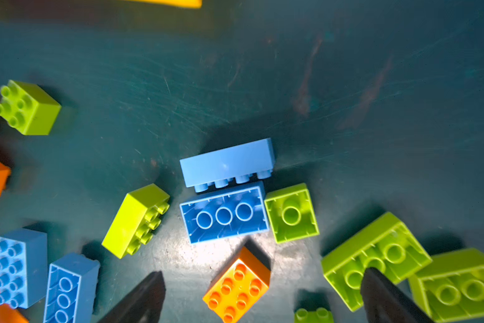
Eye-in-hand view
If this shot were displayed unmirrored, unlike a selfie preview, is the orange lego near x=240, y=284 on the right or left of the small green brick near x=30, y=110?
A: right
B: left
A: right
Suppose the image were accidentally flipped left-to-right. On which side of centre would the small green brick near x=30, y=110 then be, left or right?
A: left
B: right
B: right
